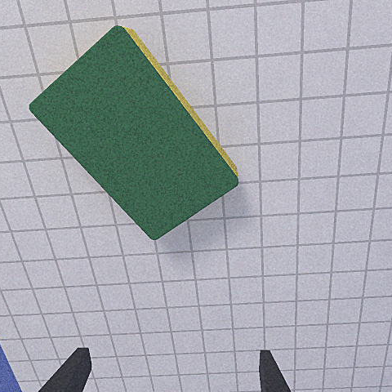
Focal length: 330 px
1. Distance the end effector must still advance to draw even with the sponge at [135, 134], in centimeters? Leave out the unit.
9.5
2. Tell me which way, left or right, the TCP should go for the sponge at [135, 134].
left
